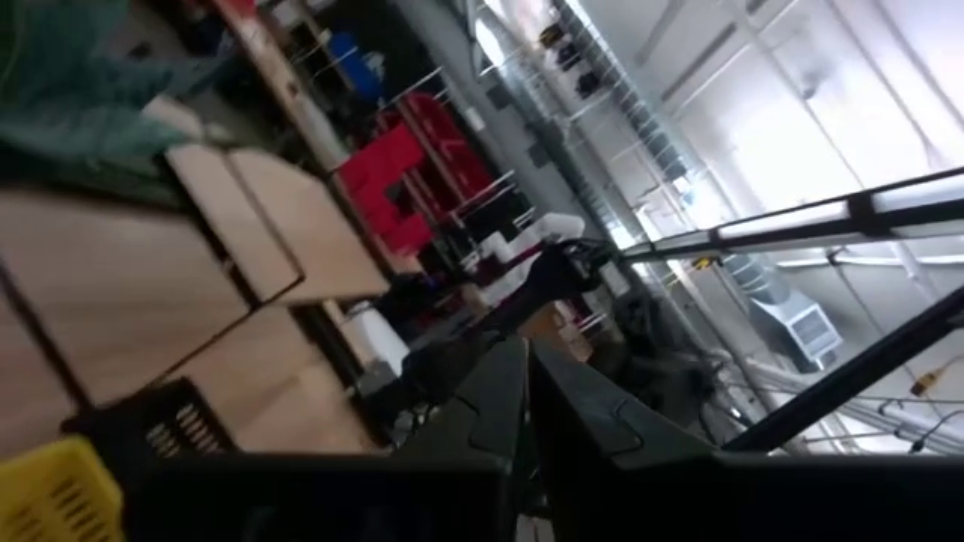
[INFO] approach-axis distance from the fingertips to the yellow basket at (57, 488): 10.9 centimetres
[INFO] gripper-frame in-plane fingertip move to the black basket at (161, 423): left: 26.2 centimetres and down: 18.1 centimetres
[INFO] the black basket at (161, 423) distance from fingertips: 38.4 centimetres
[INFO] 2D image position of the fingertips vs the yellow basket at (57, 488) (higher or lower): higher
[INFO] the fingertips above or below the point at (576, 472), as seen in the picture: above
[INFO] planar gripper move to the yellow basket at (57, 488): left: 24.2 centimetres and down: 14.3 centimetres
